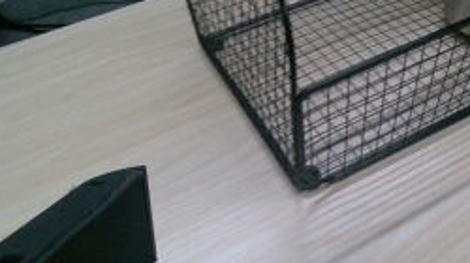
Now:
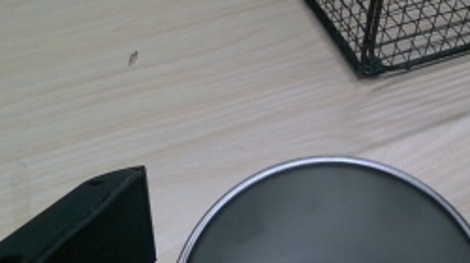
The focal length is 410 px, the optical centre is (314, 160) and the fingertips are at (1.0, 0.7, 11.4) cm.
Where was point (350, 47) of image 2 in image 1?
[286, 158]
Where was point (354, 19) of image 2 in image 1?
[289, 124]
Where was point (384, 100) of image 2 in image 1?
[326, 213]
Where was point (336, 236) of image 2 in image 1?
out of view
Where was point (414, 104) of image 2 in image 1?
[356, 214]
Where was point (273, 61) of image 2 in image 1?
[213, 180]
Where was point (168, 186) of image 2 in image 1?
out of view
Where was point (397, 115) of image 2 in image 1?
[339, 230]
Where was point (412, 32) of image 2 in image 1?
[343, 136]
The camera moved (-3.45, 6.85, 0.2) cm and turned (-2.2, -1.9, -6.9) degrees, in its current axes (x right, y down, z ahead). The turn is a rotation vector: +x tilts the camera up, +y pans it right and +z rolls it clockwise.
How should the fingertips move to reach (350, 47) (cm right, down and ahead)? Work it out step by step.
Same point in image 1: (286, 158)
Lens distortion: small
Without the rotation = (286, 158) rotated by (2.2, 1.9, 6.9) degrees = (301, 140)
Disparity in y = 140 - 47 = 93 px
Pixels from centre = 140 - 160 = -20 px
Depth = (focal length * move down - pixels from centre * move ahead) / disparity = (410 * 6.85 - (-20) * 0.2) / 93 = (2808.5 - (-4)) / 93 = 2812.5 / 93 = 30.2 cm
Right of the camera = (x - centre x) * depth / focal length = (350 - 314) * 30.2 / 410 = 2.7 cm
Down from the camera = (y - centre y) * depth / focal length = (47 - 160) * 30.2 / 410 = -8.3 cm
Offset = (right, down, depth) - fingertips = (2.7, -8.3, 30.2) - (1.0, 0.7, 11.4) = (1.7, -9.0, 18.8) cm
If I closed now, would that point be between the fingertips? no
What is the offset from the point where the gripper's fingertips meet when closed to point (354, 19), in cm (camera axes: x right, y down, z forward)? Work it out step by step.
Same point in image 1: (289, 124)
Lens distortion: small
Without the rotation = (289, 124) rotated by (2.2, 1.9, 6.9) degrees = (308, 106)
Disparity in y = 106 - 19 = 87 px
Pixels from centre = 106 - 160 = -54 px
Depth = (focal length * move down - pixels from centre * move ahead) / disparity = (410 * 6.85 - (-54) * 0.2) / 87 = (2808.5 - (-10.8)) / 87 = 2819.3 / 87 = 32.4 cm
Right of the camera = (x - centre x) * depth / focal length = (354 - 314) * 32.4 / 410 = 3.2 cm
Down from the camera = (y - centre y) * depth / focal length = (19 - 160) * 32.4 / 410 = -11.1 cm
Offset = (right, down, depth) - fingertips = (3.2, -11.1, 32.4) - (1.0, 0.7, 11.4) = (2.2, -11.8, 21.0) cm
If I closed now, would that point be between the fingertips? no
